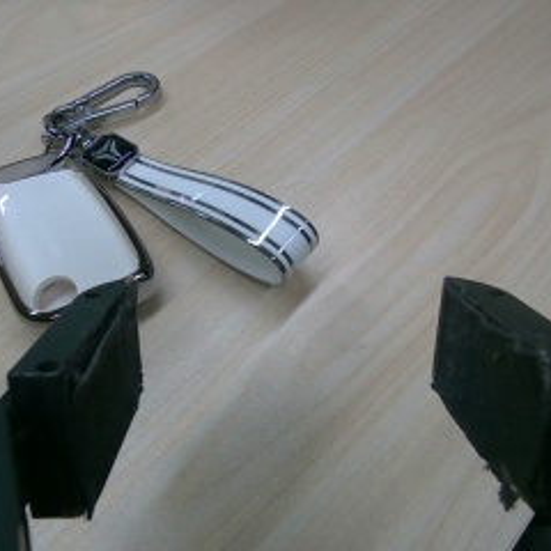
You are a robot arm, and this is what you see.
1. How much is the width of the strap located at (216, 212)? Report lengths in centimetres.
2.3 centimetres.
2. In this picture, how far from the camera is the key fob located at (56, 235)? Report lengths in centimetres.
15.0 centimetres.
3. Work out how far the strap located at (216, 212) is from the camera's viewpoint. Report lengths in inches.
5.9 inches.
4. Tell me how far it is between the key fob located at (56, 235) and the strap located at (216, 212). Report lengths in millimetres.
49 millimetres.
